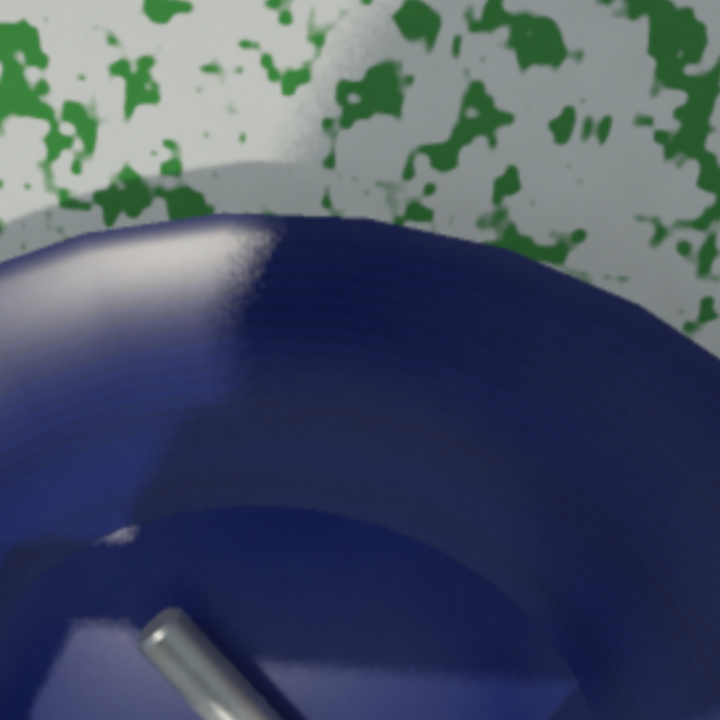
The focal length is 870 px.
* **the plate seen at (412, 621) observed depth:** 13.3 centimetres
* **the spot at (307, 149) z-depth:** 12.3 centimetres
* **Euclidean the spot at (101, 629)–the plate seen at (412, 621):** 4.9 centimetres
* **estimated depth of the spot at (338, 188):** 12.4 centimetres
